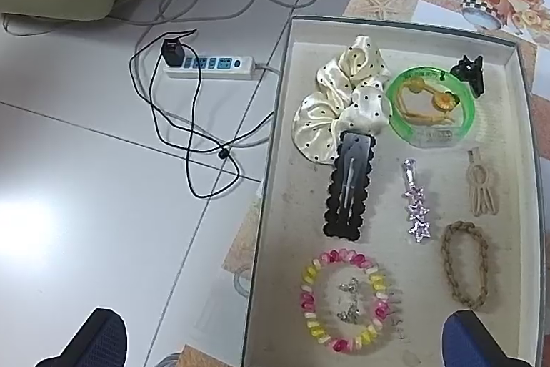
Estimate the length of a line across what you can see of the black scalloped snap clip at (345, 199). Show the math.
Actual size ≈ 8.0 cm
Opposite edges: (339, 237), (358, 132)
Size in the image = sqrt((358 - 339)^2 + (237 - 132)^2) = 107 px
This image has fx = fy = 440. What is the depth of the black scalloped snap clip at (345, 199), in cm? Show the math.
Depth = focal length * actual size / size in the image = 440 * 8.0 / 107 = 32.9 cm
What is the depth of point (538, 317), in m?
0.270
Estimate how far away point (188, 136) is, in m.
1.011
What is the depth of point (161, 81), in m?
1.064
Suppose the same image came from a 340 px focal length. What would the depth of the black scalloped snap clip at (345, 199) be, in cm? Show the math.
Depth = focal length * actual size / size in the image = 340 * 8.0 / 107 = 25.4 cm
